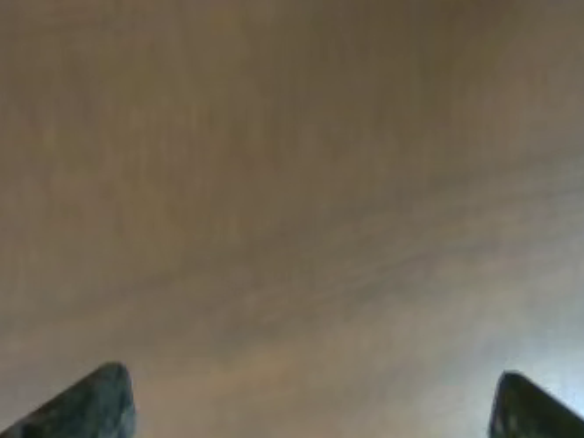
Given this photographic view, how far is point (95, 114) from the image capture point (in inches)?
10.38

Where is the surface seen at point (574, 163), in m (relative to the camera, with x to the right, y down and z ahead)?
(0.149, -0.029, 0.291)

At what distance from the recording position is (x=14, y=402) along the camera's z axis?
26.6 centimetres

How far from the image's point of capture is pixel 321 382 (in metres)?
0.282

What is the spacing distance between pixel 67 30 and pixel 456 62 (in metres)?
0.187

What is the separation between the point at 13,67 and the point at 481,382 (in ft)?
0.892

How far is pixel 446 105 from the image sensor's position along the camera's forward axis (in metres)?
0.282

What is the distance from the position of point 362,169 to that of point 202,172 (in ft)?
0.253

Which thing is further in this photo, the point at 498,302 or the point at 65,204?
the point at 498,302

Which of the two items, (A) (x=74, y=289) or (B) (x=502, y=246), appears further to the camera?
(B) (x=502, y=246)

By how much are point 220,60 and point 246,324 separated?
12.6 cm

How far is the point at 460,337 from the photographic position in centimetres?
28.9

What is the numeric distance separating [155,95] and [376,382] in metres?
0.176

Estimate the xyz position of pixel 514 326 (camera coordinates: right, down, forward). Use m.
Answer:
(0.116, 0.056, 0.292)

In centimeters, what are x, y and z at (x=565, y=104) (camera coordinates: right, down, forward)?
(14.4, -6.0, 28.9)

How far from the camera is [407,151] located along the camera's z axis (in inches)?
11.07

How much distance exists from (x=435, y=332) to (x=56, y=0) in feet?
0.786

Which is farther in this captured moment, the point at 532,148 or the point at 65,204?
the point at 532,148

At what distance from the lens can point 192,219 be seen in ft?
0.889

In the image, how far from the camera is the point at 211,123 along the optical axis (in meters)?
0.270

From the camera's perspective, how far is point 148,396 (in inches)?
10.74
